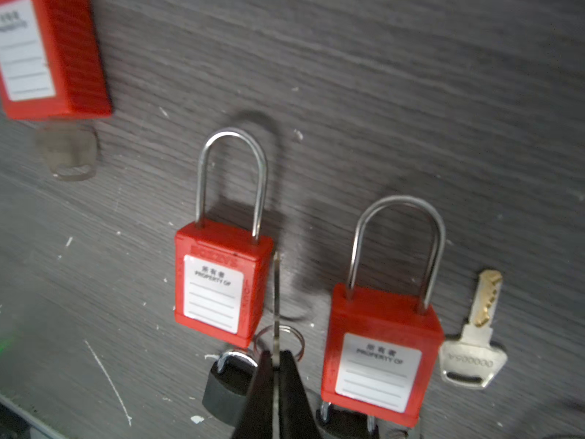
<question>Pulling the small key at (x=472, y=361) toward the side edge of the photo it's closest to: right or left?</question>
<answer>right</answer>
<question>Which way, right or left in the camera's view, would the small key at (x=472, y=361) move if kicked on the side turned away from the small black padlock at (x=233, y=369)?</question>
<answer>left</answer>
